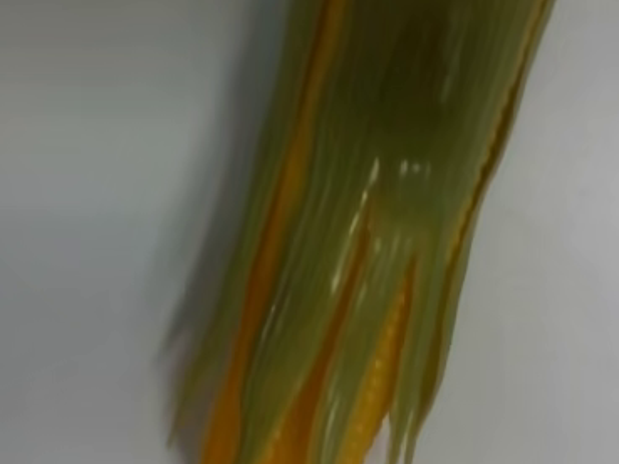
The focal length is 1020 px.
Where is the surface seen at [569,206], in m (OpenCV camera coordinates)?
(0.058, -0.006, 0.231)

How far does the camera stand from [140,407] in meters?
0.250

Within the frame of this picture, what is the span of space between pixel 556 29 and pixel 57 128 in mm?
111

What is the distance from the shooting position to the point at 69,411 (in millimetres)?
250

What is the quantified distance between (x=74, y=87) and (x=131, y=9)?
0.022 meters

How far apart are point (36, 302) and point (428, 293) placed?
0.098 metres

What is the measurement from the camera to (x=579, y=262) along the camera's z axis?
234mm

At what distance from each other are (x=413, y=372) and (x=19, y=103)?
10.5 cm

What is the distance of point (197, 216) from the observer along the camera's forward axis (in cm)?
23.4

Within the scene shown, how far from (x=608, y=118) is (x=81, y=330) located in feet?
0.428

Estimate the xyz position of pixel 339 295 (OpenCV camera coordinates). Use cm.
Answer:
(0.6, 1.2, 19.2)

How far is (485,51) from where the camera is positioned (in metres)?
0.183

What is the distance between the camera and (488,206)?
23.1 cm

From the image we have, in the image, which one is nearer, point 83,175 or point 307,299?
point 307,299

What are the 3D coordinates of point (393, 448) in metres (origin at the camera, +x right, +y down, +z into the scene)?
(0.020, 0.051, 0.240)

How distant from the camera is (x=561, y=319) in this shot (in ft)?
0.783

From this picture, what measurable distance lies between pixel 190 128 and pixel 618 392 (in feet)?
0.387

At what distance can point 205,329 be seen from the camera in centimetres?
24.1

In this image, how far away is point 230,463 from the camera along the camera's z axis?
8.20 inches

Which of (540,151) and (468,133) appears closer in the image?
(468,133)

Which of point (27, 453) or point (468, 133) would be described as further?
point (27, 453)
